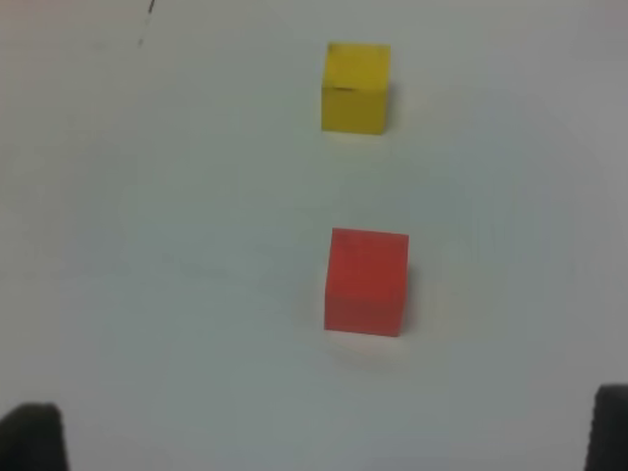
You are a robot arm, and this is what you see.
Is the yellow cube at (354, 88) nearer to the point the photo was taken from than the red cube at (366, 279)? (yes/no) No
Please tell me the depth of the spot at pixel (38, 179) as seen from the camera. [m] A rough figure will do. Maybe 0.46 m.
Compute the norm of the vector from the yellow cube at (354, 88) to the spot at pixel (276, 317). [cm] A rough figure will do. It's about 15 cm.
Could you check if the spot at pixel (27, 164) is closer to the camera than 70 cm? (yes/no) Yes
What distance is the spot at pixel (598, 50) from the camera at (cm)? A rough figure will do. About 53 cm.
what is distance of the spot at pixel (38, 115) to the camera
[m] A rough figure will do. That's 0.49 m.
